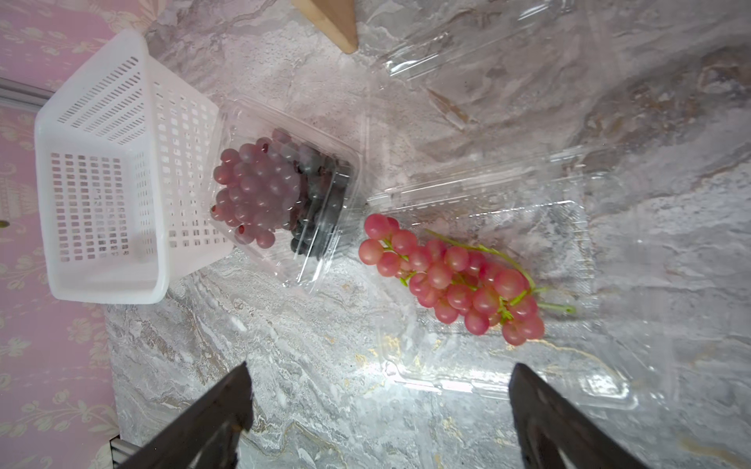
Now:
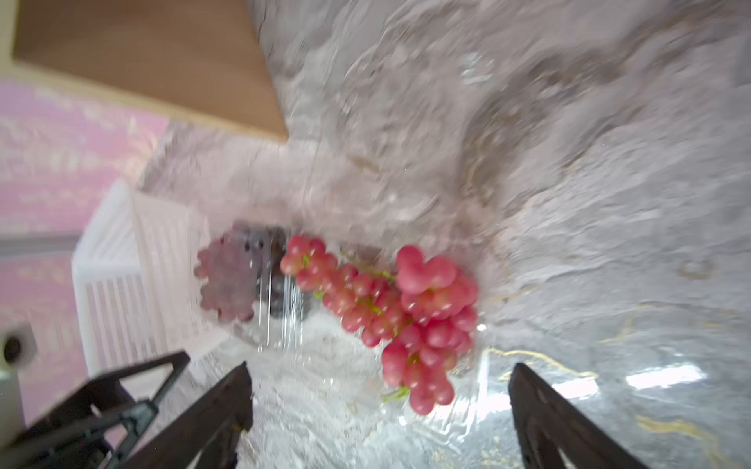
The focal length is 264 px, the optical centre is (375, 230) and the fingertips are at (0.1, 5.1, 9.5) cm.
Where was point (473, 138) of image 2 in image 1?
[600, 116]
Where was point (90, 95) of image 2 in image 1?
out of view
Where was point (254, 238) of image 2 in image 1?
[303, 158]
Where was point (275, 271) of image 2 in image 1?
[320, 206]
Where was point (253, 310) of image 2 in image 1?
[275, 237]
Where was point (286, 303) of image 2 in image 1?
[318, 243]
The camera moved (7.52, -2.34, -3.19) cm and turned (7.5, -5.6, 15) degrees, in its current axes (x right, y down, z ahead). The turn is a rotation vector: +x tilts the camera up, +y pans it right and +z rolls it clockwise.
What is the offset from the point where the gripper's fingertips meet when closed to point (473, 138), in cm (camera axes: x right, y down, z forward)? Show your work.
Match in image 1: (600, 116)
Lens distortion: small
With the camera's turn undone = (600, 116) rotated by (-7.5, 5.6, -15) degrees = (597, 89)
Disparity in x = 597 − 473 = 124 px
Pixels from centre = 597 − 375 = 222 px
Depth = (focal length × move right − pixels from centre × move ahead) ÷ disparity = (264 × 7.52 − 222 × (-3.19)) ÷ 124 = (1985.28 − (-708.18)) ÷ 124 = 2693.46 ÷ 124 = 21.7 cm
Right of the camera ≈ 8.1 cm
Down from the camera ≈ -7.0 cm
From the fingertips = (right, down, depth) − fingertips = (8.1, -7.0, 21.7) − (0.1, 5.1, 9.5) = (8.0, -12.1, 12.2) cm
Is that point where the fingertips would close? no
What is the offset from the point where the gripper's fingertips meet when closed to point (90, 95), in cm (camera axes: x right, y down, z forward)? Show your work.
Match in image 1: out of view, so can't triangulate
Depth by eye ≈ 18.1 cm
Right of the camera ≈ -19.6 cm
Down from the camera ≈ -8.6 cm
From the fingertips = (right, down, depth) − fingertips = (-19.6, -8.6, 18.1) − (0.1, 5.1, 9.5) = (-19.7, -13.7, 8.6) cm
Is that point where the fingertips would close? no
